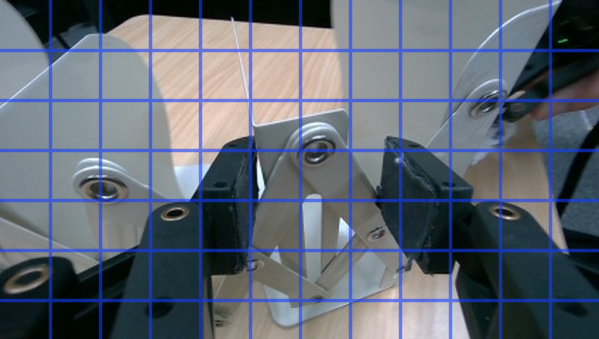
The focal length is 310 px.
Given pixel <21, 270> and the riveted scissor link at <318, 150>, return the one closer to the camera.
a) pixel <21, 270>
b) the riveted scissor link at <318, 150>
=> a)
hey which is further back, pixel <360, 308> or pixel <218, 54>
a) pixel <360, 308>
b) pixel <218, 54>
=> b)
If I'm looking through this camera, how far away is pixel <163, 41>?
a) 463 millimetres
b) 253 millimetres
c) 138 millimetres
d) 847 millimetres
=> a)
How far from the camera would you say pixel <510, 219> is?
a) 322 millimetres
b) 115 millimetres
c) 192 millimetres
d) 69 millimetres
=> d)
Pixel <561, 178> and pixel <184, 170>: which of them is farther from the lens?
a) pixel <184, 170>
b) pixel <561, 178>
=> b)
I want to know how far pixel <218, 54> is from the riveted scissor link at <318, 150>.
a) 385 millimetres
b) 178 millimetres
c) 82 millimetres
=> a)
